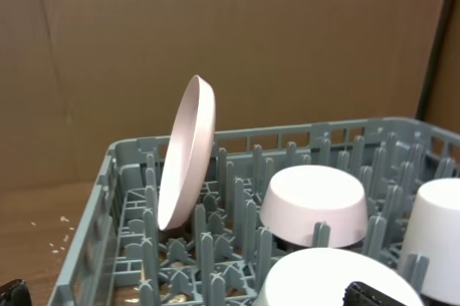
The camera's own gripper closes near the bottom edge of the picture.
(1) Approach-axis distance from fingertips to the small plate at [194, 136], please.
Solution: Approximately 0.216 m
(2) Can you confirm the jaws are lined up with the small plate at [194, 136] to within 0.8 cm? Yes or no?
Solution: No
